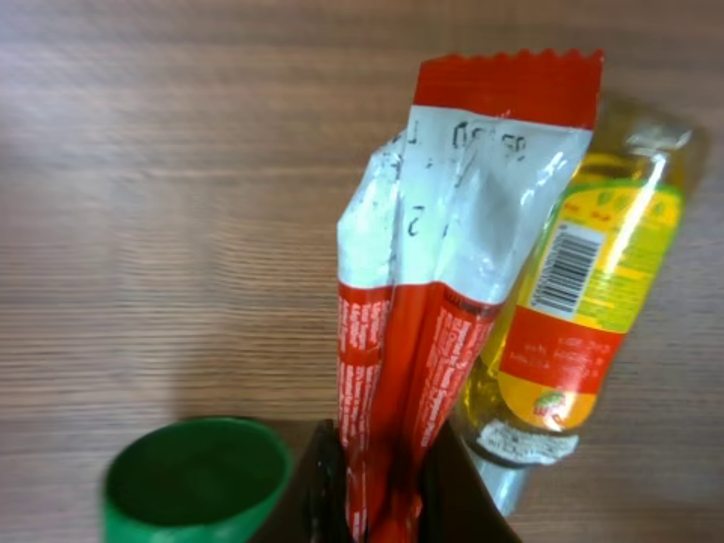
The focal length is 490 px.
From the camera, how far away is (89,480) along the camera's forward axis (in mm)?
225

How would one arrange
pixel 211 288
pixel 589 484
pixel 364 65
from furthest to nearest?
pixel 589 484
pixel 211 288
pixel 364 65

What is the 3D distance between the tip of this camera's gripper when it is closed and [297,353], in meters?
0.122

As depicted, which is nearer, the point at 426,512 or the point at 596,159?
the point at 426,512

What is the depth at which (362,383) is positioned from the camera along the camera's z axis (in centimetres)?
7.7

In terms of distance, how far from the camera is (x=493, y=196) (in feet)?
0.229

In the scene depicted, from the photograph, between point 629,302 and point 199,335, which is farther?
point 199,335

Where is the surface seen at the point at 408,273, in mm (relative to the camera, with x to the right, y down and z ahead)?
(7, 0, 73)

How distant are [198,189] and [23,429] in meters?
0.130

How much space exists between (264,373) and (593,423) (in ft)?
0.507

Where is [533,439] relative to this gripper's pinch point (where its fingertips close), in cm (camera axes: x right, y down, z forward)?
(5.7, 2.9, 8.2)

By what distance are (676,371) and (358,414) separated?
0.677ft

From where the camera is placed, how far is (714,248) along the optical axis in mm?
205

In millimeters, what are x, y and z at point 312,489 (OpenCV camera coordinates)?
(-6, 29, 65)

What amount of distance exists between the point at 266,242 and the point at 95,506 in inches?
5.76

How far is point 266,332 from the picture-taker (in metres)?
0.210

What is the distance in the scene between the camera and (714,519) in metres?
0.241

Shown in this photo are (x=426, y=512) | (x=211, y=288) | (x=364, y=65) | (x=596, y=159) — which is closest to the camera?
(x=426, y=512)

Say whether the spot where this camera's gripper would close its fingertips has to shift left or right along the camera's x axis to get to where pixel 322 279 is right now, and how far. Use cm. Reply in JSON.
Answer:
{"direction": "left", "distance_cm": 2.2}

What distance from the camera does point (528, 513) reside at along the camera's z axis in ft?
0.775

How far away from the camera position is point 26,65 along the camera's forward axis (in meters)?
0.184

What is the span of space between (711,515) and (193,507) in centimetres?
25.3

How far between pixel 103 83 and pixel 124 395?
0.413 ft

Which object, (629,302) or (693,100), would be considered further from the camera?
(693,100)

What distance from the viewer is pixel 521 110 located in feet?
0.234

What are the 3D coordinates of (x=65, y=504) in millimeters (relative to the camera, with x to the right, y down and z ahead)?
(-133, 105, 228)

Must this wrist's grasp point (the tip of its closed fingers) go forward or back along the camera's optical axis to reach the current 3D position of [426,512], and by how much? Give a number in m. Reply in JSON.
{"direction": "back", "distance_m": 0.033}
